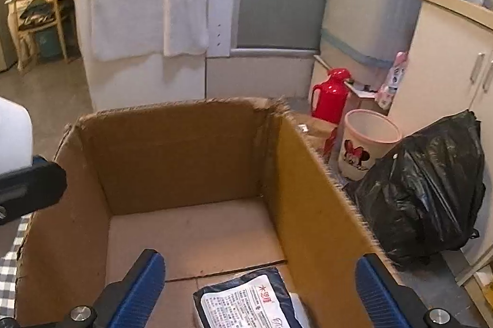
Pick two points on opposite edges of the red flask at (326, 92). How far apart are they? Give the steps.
True span: about 14.7 cm
Edges: (312, 88), (347, 98)
Span in pixels = sqrt((347 - 312)^2 + (98 - 88)^2) = 36 px
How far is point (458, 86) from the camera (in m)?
0.733
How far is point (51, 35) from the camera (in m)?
1.861
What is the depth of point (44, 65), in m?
1.915
